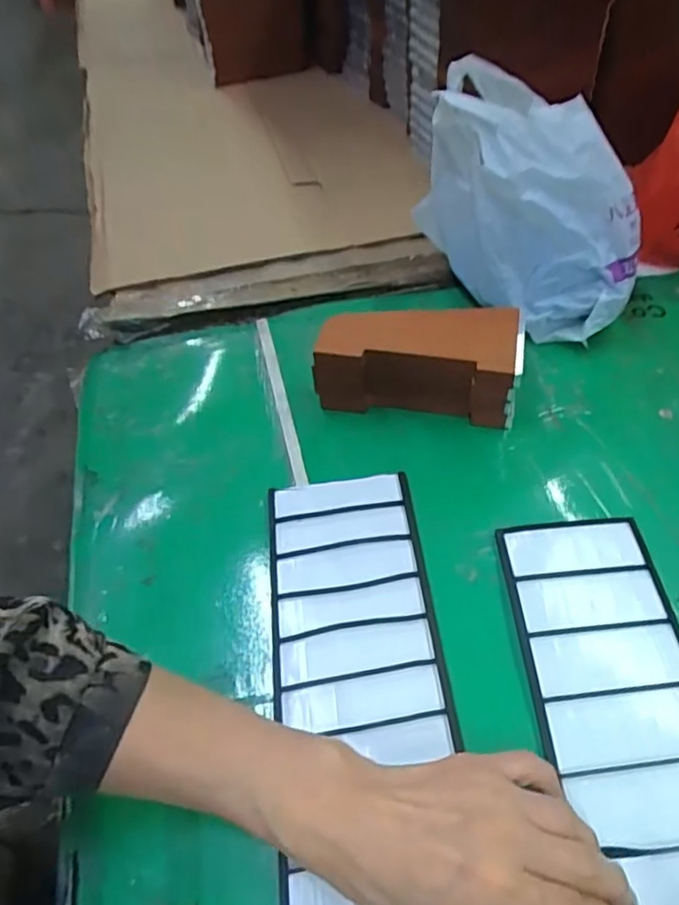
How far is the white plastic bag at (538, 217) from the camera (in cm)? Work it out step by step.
Endpoints: (529, 88), (529, 336)
Real size ≈ 21.6 cm
Size in the image = 336 − 88 = 248 px
Focal length ≈ 600 px
Distance from the camera = focal length × real size / size in the image = 600 × 21.6 / 248 = 52.3 cm
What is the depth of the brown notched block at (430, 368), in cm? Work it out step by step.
Endpoints: (312, 368), (522, 368)
Real size ≈ 16.7 cm
Size in the image = 522 − 312 = 210 px
Distance from the camera = focal length × real size / size in the image = 600 × 16.7 / 210 = 47.7 cm
